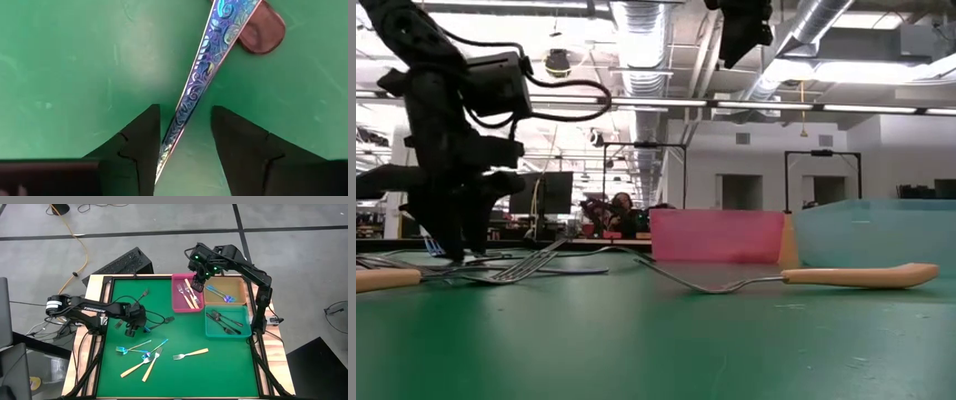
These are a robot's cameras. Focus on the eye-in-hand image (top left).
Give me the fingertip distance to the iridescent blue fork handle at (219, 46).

3.9 centimetres

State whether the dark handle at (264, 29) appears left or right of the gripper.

right

